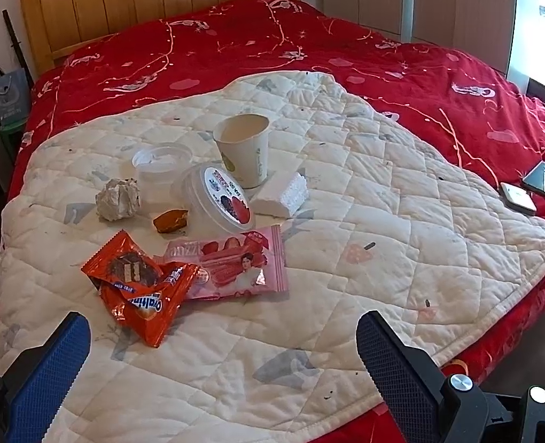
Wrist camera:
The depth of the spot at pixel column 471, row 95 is 85.2 centimeters.
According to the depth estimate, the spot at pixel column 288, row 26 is 148.3 centimeters from the camera.
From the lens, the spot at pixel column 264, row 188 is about 40.0 centimeters away.
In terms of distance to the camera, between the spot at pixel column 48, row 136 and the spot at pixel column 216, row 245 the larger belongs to the spot at pixel column 48, row 136.
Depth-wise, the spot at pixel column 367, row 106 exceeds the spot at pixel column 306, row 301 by 42.3 centimeters.
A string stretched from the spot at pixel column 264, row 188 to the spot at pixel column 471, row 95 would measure 87.0 centimeters.
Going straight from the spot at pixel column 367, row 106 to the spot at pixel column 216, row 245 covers 55.9 centimeters.
